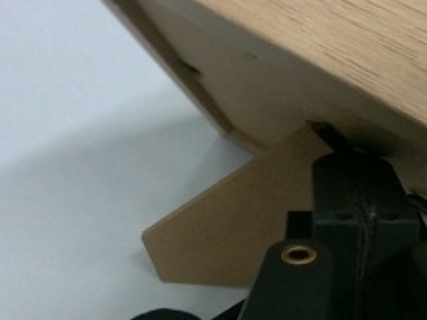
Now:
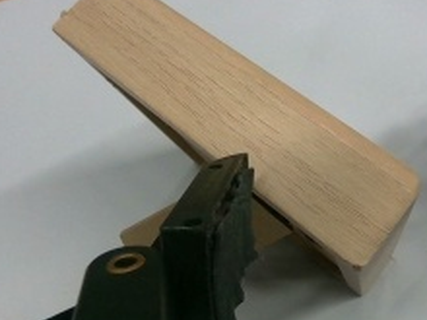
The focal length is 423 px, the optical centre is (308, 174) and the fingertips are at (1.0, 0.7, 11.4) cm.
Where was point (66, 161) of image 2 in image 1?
[64, 137]
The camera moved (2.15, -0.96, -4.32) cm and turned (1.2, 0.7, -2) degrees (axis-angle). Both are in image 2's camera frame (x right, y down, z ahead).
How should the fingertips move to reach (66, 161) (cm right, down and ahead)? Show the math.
Same point in image 1: (64, 137)
Lens distortion: small
Without the rotation = (64, 137) rotated by (-1.2, -0.7, 2) degrees = (59, 137)
Shift in y = 137 - 161 = -24 px
Pixels from centre = 137 - 174 = -37 px
Depth = (focal length * move down - pixels from centre * move ahead) / shift = (423 * (-0.96) - (-37) * (-4.32)) / (-24) = (-406.08 - 159.84) / (-24) = -565.92 / (-24) = 23.6 cm
Right of the camera = (x - centre x) * depth / focal length = (66 - 308) * 23.6 / 423 = -13.5 cm
Down from the camera = (y - centre y) * depth / focal length = (161 - 174) * 23.6 / 423 = -0.7 cm
From the fingertips = (right, down, depth) - fingertips = (-13.5, -0.7, 23.6) - (1.0, 0.7, 11.4) = (-14.5, -1.4, 12.2) cm
Is that point where the fingertips would close? no
